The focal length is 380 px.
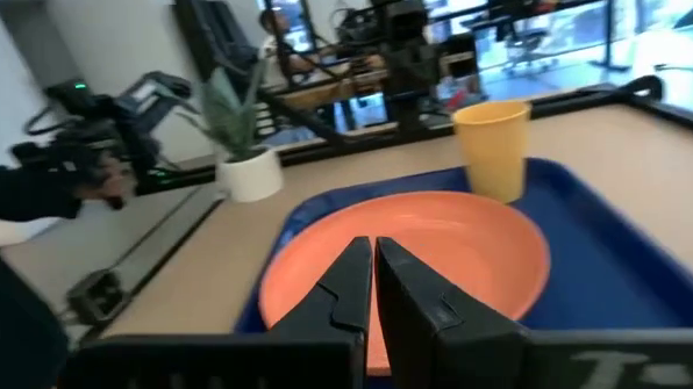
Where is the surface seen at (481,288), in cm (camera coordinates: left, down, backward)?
(-11.6, 8.1, -32.4)

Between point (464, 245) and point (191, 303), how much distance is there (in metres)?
0.31

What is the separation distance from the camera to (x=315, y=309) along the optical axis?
0.07 meters

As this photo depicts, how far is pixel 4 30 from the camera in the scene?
3437mm

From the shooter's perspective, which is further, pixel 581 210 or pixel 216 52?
pixel 216 52

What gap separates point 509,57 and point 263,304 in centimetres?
413.0

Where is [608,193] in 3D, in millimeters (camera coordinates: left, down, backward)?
(-297, -1, -425)

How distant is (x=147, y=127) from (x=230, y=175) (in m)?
0.27

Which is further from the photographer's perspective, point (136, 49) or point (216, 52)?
point (136, 49)

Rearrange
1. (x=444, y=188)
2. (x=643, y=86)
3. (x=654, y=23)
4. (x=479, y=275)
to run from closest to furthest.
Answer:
(x=479, y=275), (x=444, y=188), (x=643, y=86), (x=654, y=23)

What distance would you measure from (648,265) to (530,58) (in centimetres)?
412.3

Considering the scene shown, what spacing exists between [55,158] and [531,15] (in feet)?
12.88

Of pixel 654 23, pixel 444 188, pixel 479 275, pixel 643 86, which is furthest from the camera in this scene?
pixel 654 23

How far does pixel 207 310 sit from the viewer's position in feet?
1.35

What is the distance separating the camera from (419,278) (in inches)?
3.12

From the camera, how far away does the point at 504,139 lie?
0.42m

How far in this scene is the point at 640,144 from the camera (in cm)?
52.3

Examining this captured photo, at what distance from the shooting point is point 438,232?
41.3 centimetres

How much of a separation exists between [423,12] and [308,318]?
0.55 m

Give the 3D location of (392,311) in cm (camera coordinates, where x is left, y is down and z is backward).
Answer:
(-1.0, 2.6, -8.4)

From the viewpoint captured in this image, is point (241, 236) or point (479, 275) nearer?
point (479, 275)

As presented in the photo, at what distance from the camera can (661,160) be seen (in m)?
0.46

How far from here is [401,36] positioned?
0.54 metres
